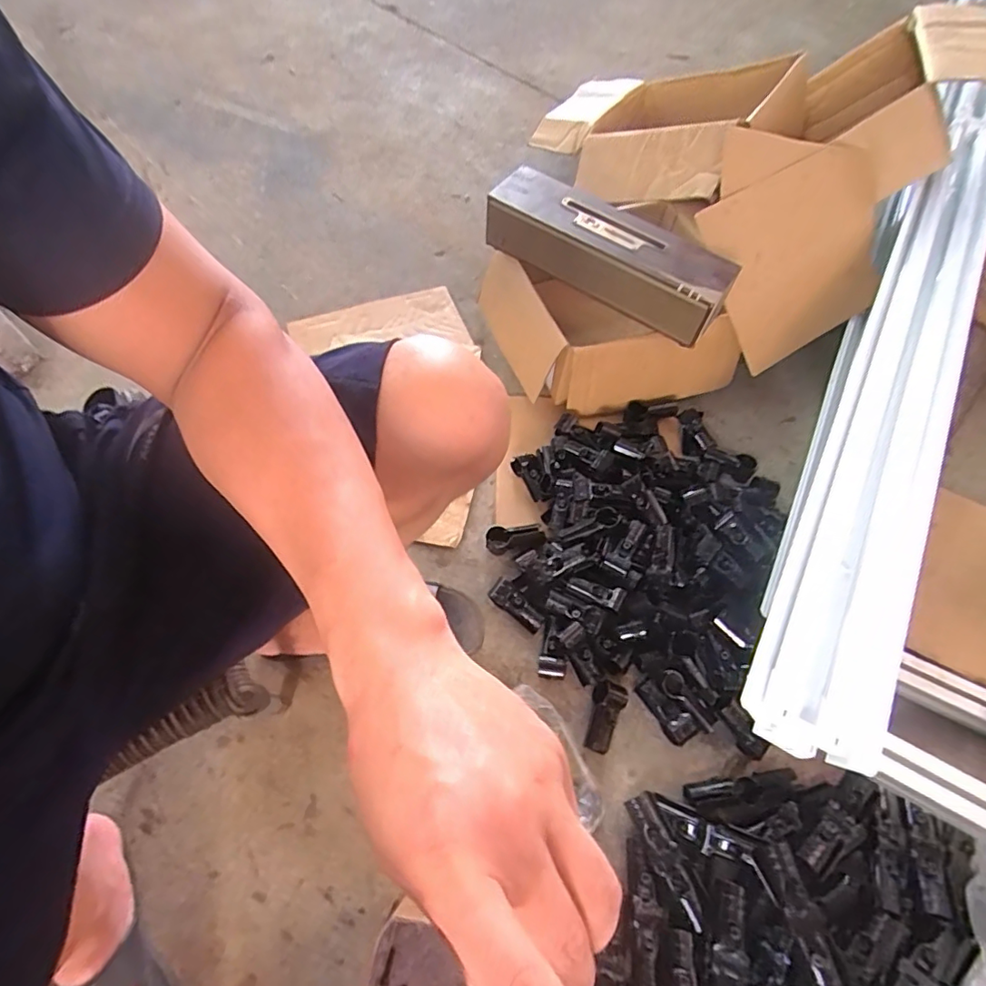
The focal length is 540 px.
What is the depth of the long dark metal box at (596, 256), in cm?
80.4
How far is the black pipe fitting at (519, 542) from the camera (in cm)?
75.9
